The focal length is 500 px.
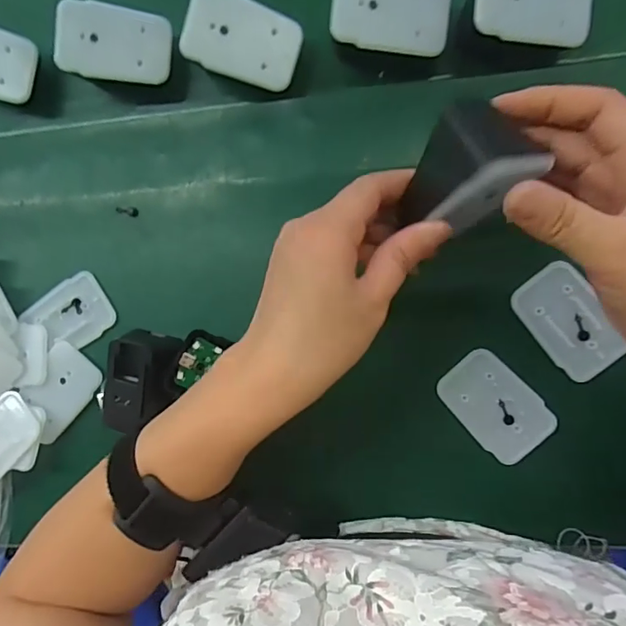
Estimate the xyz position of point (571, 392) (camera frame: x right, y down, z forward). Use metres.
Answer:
(0.162, 0.050, 0.320)

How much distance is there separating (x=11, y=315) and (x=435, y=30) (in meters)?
0.329

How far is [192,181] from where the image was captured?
33.7 cm

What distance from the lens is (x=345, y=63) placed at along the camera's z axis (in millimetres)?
339

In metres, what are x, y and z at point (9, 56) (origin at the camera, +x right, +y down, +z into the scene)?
(-0.197, -0.166, 0.326)

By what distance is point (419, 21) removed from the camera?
0.302 meters

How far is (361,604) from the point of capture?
19.2cm

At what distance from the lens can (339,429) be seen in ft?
1.088

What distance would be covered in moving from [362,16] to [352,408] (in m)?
0.236

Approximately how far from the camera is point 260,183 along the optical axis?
1.093 feet

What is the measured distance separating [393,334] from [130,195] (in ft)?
0.665

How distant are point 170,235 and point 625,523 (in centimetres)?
34.1

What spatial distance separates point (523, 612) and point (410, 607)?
0.039 metres

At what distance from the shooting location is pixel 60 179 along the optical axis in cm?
34.3

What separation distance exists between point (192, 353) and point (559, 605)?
0.222 metres

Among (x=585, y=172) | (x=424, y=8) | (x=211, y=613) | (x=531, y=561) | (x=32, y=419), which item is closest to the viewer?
(x=211, y=613)

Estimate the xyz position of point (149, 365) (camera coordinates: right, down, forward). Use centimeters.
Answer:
(-10.1, 3.3, 30.5)

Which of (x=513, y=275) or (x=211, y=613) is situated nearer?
(x=211, y=613)

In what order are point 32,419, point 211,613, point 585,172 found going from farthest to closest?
point 32,419 → point 585,172 → point 211,613

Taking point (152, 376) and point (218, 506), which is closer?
point (218, 506)

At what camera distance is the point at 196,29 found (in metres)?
0.302

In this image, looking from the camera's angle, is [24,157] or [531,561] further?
[24,157]

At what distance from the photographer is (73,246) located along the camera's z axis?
0.347 metres
